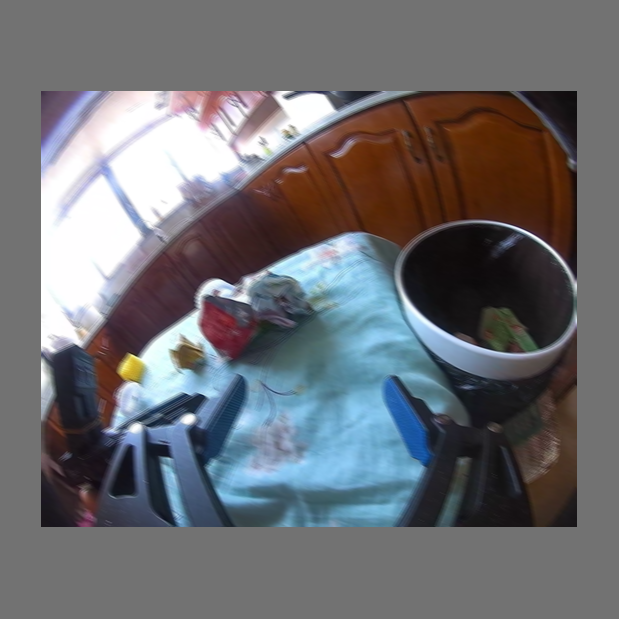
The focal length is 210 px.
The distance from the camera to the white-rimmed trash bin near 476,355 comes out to 4 in.
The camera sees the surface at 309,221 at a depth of 41 in.
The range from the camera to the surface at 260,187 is 42 in.
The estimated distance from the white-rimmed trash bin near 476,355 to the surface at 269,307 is 8 in.
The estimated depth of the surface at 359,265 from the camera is 10 in.
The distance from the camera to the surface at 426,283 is 8 in.
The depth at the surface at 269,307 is 9 in.
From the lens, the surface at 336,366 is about 7 in away.
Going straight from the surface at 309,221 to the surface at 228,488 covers 45 in.
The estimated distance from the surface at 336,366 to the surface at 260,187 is 51 in.
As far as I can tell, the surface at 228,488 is 5 in from the camera.
